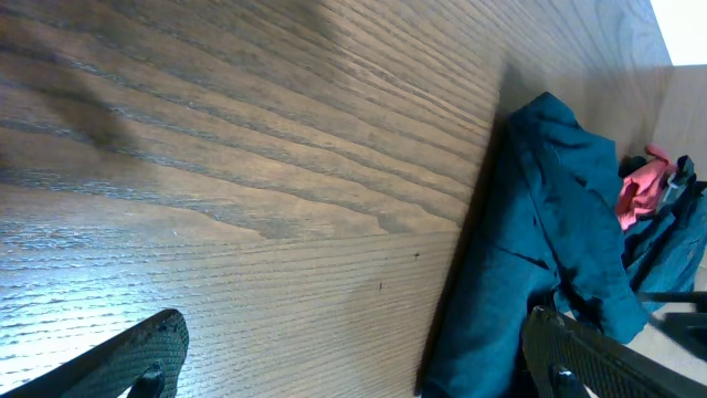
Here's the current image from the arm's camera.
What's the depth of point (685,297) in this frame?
about 365 mm

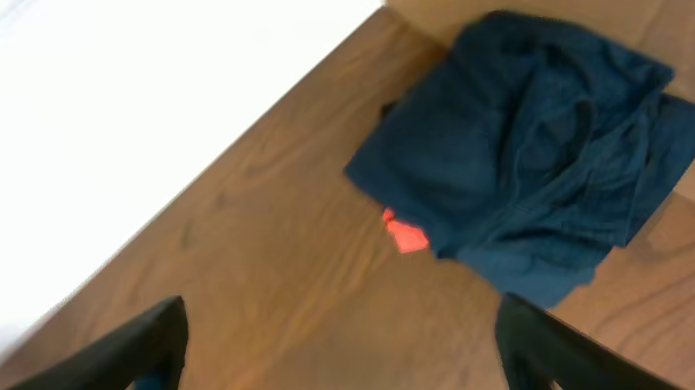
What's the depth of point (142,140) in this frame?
about 553 mm

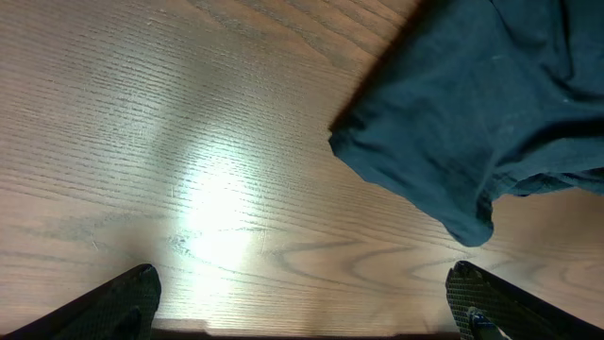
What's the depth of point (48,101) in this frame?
about 223 mm

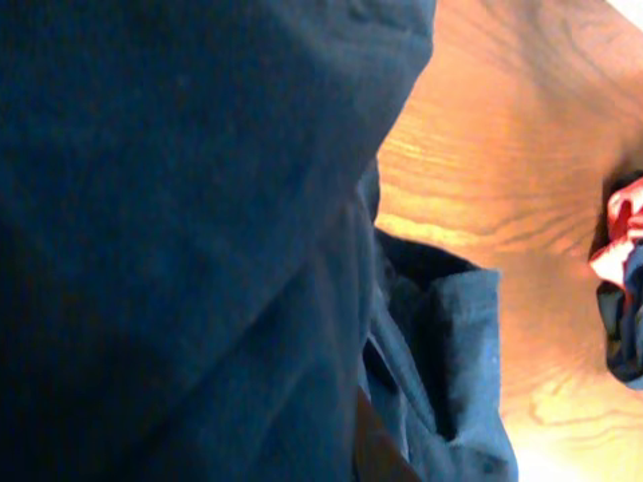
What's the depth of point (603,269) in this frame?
about 603 mm

